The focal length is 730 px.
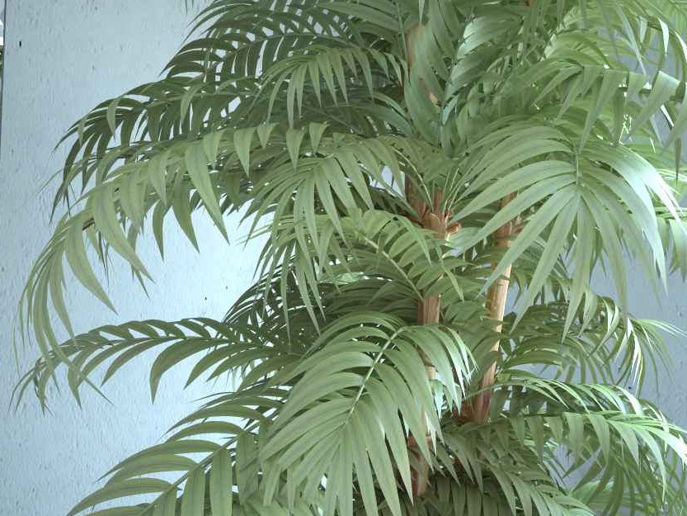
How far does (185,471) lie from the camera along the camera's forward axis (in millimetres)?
1858

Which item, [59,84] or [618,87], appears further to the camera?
[59,84]

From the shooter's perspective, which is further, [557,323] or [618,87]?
[557,323]

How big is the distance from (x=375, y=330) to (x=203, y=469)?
202 mm

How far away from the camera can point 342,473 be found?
597 mm

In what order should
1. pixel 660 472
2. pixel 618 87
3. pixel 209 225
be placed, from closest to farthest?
pixel 618 87 → pixel 209 225 → pixel 660 472

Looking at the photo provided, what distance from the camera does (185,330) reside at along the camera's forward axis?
1841 mm

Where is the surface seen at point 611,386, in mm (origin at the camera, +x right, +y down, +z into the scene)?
(816, 392, 2200)

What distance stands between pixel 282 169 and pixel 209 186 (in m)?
0.08

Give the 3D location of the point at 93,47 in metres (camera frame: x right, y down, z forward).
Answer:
(-0.57, -0.48, 1.70)

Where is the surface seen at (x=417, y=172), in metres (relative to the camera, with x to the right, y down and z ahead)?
(0.08, -0.09, 0.78)

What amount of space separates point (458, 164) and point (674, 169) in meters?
0.35

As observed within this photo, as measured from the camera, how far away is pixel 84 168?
84 cm

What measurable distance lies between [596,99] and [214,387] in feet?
4.89

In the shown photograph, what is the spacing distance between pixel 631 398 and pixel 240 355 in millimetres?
459

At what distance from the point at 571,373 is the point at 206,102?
2.40 ft

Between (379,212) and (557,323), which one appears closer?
(379,212)

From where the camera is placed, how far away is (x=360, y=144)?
25.3 inches

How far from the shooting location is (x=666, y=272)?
1.77 m

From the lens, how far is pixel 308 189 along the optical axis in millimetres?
608

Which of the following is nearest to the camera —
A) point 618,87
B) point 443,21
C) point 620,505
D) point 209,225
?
point 618,87

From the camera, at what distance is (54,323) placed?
1.68 metres

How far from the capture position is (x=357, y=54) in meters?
0.78
